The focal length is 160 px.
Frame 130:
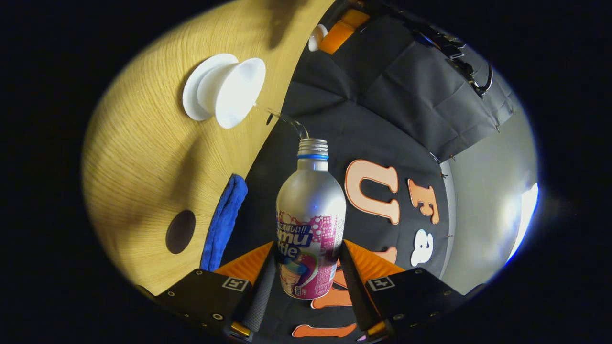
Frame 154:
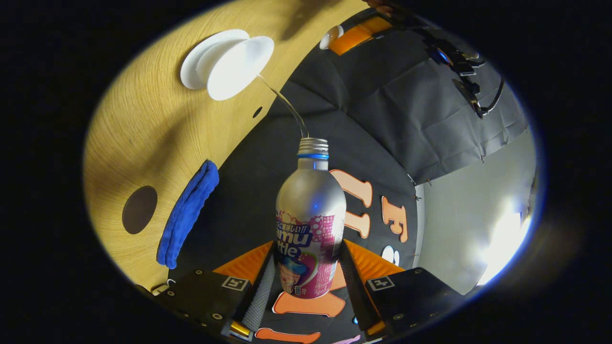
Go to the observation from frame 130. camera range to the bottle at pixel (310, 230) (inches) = 4.0
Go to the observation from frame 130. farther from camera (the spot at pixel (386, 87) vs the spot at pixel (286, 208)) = spot at pixel (386, 87)
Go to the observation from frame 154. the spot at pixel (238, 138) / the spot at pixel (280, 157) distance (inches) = 7.1
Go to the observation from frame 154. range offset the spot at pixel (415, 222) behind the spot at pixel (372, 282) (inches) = 34.6
